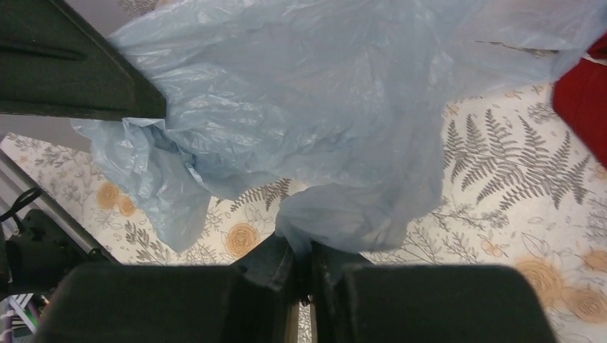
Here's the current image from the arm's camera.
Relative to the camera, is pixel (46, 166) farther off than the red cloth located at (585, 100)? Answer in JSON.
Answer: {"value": true}
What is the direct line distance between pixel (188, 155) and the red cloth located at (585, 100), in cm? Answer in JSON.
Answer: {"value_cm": 36}
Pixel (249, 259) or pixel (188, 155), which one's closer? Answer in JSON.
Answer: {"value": "pixel (249, 259)"}
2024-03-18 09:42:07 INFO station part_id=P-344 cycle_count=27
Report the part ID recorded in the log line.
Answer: P-344
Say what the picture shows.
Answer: A gripper holds a thin, pale blue translucent plastic bag above a surface patterned with ferns and flowers.
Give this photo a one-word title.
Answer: Plastic
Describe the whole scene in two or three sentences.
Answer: A crumpled, pale blue plastic bag is gathered between dark gripper fingers at the bottom of the view, and it spreads out across the upper part of the photo. Beneath it is a light surface printed with ferns, small flowers and orange-brown blooms. A dark, angular object juts in at the upper left, something black with a cable is at the lower left, and something red is at the right edge.
